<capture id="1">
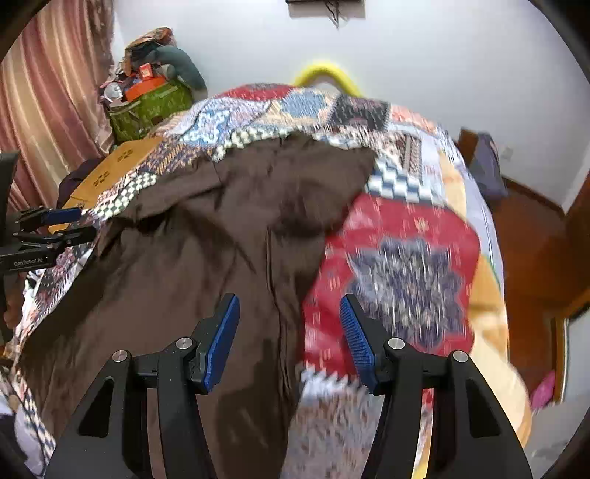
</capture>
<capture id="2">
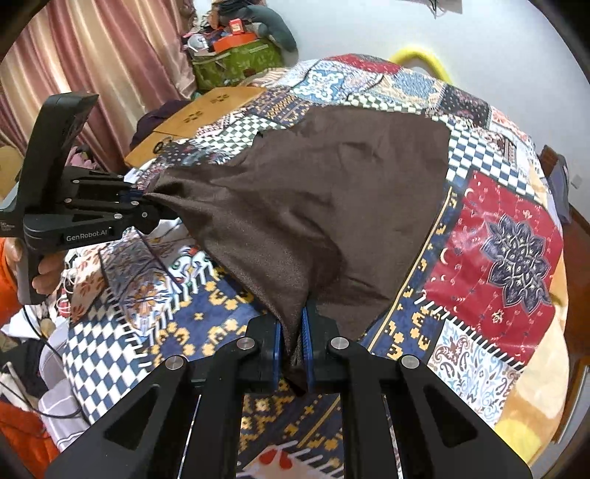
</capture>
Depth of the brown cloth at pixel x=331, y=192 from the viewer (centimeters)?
18.4
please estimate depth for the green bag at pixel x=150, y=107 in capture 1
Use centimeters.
108.3
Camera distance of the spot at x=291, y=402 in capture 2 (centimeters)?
11.9
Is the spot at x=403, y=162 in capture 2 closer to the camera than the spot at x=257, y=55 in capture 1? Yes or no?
Yes
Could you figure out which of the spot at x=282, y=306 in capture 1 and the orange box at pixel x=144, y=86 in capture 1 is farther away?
orange box at pixel x=144, y=86 in capture 1
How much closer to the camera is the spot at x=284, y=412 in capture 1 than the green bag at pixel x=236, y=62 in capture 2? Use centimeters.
96.8
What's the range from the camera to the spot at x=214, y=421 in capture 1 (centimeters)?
12.2
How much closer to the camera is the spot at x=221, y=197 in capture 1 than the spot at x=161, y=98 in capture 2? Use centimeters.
100.3
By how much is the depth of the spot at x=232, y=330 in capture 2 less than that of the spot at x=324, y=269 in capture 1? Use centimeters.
3.8
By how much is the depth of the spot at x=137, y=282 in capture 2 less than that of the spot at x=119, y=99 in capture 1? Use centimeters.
85.4
